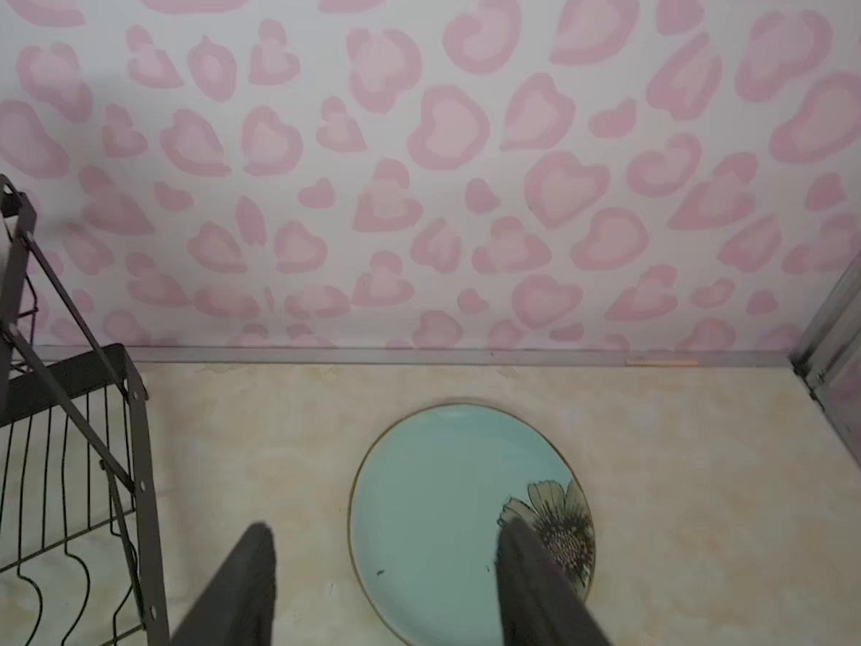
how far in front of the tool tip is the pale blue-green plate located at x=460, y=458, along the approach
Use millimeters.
~273 millimeters

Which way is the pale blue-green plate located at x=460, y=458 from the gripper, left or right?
right

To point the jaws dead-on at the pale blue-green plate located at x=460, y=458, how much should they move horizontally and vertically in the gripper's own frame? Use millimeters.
73 millimeters to the right and 261 millimeters down

